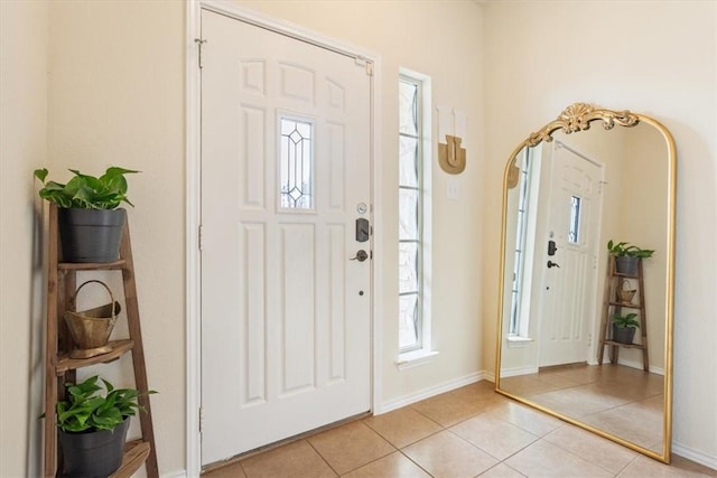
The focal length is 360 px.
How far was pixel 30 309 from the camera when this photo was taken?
3.99ft

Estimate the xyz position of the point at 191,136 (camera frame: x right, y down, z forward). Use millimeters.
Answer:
(-771, -475, 1646)

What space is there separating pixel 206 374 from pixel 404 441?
3.66 feet

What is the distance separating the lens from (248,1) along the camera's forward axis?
1785 mm

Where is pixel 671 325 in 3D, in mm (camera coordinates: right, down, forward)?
(1605, 442, 1832)

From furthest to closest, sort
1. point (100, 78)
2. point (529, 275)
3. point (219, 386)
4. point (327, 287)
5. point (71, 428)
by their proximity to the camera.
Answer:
1. point (529, 275)
2. point (327, 287)
3. point (219, 386)
4. point (100, 78)
5. point (71, 428)

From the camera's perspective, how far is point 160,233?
5.24 feet

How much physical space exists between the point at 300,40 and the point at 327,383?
1.93 m

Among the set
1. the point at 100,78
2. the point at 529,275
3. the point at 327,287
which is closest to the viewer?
the point at 100,78

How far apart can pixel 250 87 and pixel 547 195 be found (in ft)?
6.41

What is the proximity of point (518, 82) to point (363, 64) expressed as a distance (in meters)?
1.21

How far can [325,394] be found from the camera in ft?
6.78

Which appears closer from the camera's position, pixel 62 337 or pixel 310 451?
pixel 62 337

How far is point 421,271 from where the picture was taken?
2561 millimetres

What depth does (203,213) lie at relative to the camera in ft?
5.56

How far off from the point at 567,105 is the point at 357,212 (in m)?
1.54

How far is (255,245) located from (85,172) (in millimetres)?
760

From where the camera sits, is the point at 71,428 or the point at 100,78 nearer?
the point at 71,428

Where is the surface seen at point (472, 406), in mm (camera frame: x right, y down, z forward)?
(756, 1117, 2375)

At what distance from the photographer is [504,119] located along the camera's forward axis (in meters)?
2.69

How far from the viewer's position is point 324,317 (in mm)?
2051

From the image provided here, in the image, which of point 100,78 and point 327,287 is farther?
point 327,287

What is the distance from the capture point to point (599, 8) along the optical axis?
2.17 meters
